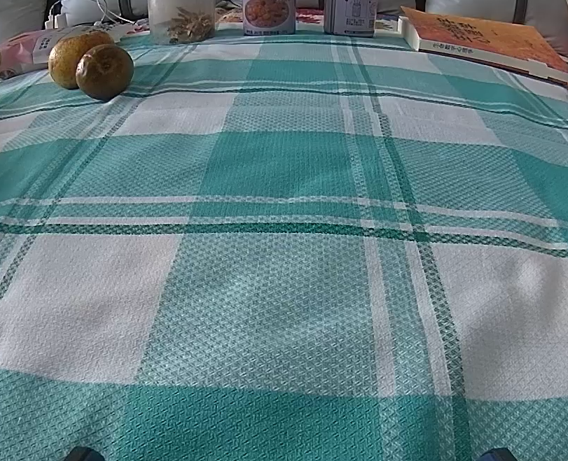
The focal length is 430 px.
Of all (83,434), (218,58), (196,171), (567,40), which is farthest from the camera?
(567,40)

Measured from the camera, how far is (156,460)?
0.327 ft

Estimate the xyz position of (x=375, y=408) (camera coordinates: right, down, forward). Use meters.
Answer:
(0.026, 0.049, 0.112)

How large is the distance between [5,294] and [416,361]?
0.527 feet

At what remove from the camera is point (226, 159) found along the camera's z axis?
0.229 m

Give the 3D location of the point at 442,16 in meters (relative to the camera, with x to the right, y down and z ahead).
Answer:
(0.212, -0.311, 0.522)

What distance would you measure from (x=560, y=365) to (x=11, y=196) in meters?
0.276

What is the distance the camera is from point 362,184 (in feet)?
0.683

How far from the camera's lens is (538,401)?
0.364 feet

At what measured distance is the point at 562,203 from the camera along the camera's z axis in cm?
20.4

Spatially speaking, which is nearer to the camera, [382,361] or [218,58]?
[382,361]

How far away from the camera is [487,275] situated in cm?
15.7

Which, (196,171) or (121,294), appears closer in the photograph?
(121,294)

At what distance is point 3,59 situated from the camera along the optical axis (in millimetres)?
449

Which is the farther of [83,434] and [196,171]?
[196,171]

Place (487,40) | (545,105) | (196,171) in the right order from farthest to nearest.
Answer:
(487,40) > (545,105) > (196,171)

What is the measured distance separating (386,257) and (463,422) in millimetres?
73

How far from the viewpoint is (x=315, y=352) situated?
12.9 cm

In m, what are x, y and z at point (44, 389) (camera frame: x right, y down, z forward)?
(-0.078, 0.047, 0.116)

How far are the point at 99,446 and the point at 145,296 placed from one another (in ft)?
0.194

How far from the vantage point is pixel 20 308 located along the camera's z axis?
5.71 inches

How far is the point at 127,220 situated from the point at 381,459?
14.7 centimetres

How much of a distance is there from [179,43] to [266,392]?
47.1cm
